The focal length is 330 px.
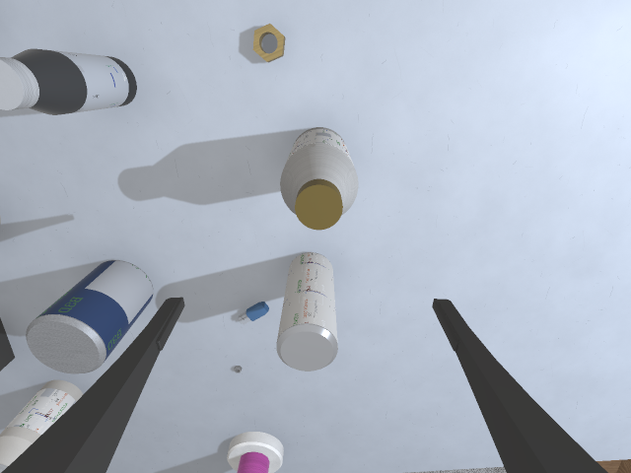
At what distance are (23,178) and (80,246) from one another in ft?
0.296

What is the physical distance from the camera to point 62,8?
29.2 centimetres

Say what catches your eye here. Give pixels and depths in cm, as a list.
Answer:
- nut (258, 39): 28.9 cm
- plug (253, 312): 41.5 cm
- bottle (318, 174): 22.0 cm
- can (309, 314): 28.6 cm

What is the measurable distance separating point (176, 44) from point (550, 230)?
17.03 inches

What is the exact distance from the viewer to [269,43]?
302 millimetres

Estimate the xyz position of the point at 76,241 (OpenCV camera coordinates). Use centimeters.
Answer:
(-28.1, 0.6, 39.2)

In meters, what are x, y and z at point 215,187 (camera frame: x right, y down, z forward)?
(-0.108, -0.053, 0.361)

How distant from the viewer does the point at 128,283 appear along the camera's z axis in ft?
1.231

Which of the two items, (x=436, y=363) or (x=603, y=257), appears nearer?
(x=603, y=257)

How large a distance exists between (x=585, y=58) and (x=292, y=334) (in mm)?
360

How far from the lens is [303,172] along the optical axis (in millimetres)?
225

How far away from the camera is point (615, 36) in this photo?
29.6 centimetres

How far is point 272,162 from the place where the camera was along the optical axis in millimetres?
348

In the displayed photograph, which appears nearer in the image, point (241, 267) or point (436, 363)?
point (241, 267)

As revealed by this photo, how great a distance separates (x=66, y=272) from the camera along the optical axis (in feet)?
1.345

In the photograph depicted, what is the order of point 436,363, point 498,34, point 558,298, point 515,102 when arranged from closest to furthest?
1. point 498,34
2. point 515,102
3. point 558,298
4. point 436,363

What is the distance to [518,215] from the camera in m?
0.369

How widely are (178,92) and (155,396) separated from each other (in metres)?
0.437
